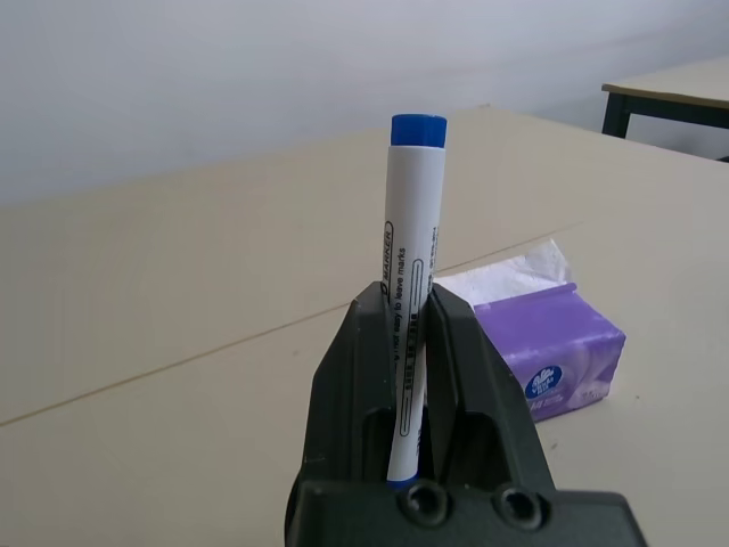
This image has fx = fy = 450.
how far away is point [207, 343] from the blue-capped marker near [409, 308]
=> Approximately 310 mm
how far away is point [24, 466] from the camera in this shot
=> Approximately 293 mm
If you measured from the camera, would the blue-capped marker near [409, 308] or point [207, 343] be closer?
=> The blue-capped marker near [409, 308]
